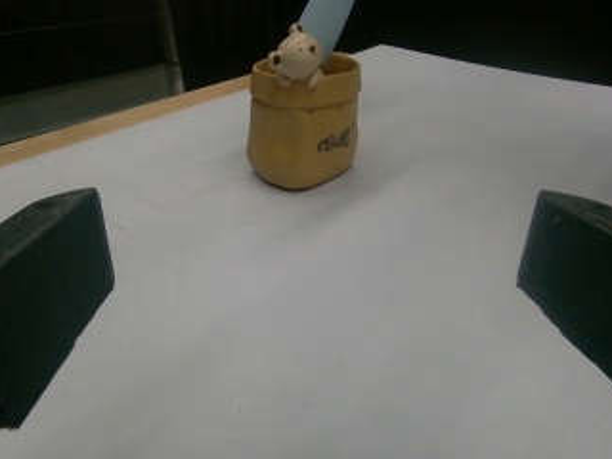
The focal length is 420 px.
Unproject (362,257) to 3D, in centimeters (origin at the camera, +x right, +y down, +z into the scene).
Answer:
(3.2, 1.6, 24.1)

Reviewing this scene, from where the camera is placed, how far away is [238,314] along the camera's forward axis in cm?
20.4

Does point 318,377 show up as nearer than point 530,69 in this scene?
Yes

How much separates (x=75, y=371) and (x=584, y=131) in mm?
442

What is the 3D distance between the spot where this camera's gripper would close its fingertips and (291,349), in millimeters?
99

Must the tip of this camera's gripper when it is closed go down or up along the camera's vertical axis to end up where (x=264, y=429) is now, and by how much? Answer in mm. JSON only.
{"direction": "down", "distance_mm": 80}

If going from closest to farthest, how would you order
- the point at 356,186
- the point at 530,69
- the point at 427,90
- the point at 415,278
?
1. the point at 415,278
2. the point at 356,186
3. the point at 427,90
4. the point at 530,69

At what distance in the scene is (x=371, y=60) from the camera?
0.592 metres

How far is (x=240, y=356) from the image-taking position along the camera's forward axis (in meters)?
0.184

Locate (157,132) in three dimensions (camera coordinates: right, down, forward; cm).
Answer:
(-14.1, -9.2, 39.0)

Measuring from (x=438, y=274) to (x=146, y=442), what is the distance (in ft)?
0.533

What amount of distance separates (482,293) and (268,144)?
0.163 metres

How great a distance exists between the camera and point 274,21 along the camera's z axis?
2.247 metres

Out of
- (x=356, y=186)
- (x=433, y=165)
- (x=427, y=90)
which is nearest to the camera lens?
(x=356, y=186)

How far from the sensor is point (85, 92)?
158.2 cm

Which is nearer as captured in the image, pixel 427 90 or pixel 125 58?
pixel 427 90

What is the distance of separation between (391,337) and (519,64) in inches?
22.82

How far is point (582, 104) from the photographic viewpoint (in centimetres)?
44.4

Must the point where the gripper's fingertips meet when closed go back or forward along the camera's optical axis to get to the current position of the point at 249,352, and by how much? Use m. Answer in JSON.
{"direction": "forward", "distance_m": 0.077}

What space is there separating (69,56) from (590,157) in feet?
5.628

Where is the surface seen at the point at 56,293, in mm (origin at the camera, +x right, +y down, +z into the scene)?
(-43, 11, 70)

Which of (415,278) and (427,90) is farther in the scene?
(427,90)

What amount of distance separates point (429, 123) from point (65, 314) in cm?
38.6

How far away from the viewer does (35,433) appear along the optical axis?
15.3cm

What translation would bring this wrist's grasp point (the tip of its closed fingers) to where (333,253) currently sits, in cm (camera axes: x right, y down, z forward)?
(1.4, 1.8, 13.6)

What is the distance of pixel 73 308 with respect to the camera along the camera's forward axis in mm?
75

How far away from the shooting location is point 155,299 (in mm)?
211
